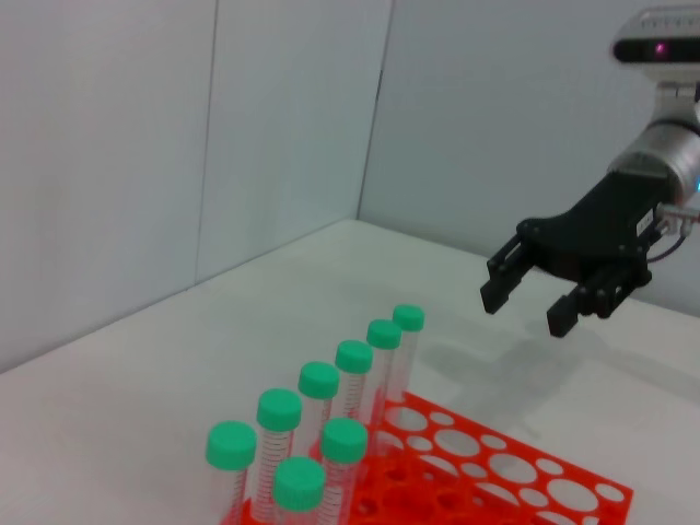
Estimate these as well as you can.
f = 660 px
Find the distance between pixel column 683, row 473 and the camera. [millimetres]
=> Pixel column 683, row 473 sits about 517 mm away.
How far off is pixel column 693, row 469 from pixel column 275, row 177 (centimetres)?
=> My estimate is 50.5 cm.
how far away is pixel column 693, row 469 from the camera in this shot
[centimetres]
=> Estimated at 52.4 cm.
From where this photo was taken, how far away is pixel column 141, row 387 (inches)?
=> It's 19.8 in away.
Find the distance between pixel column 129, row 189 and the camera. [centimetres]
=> Looks like 56.7 cm.
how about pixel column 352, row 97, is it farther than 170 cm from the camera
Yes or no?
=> no
